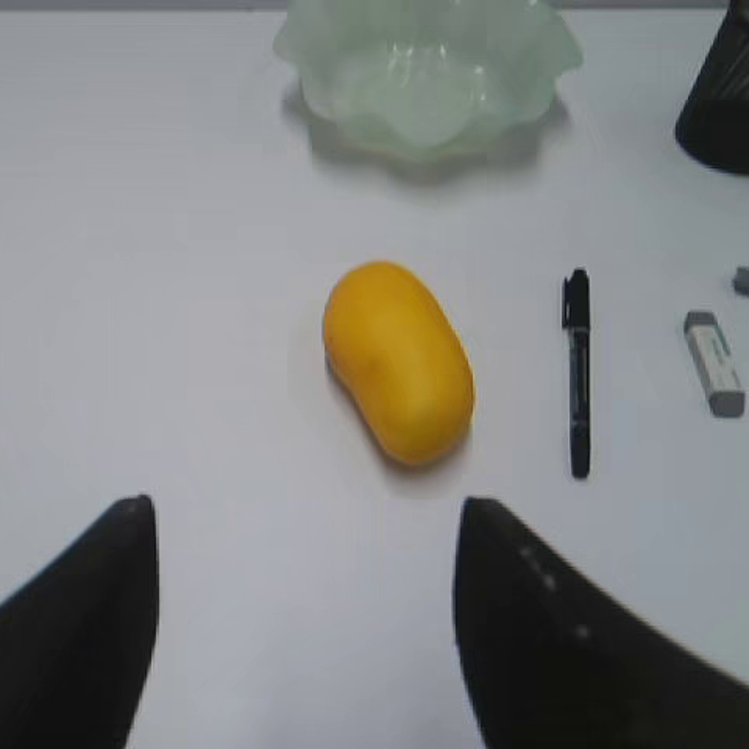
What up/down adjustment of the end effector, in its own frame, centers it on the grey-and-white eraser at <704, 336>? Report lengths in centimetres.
The gripper should go 7.3 centimetres down.
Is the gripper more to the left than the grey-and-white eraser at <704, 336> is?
yes
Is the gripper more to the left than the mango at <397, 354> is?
yes
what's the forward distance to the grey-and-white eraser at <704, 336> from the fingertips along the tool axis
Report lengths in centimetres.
Something like 30.5 centimetres.
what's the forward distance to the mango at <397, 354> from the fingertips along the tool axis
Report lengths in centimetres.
Around 24.3 centimetres forward.
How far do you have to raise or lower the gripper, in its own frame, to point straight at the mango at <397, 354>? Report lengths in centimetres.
It's 6.0 centimetres down in the gripper's frame.
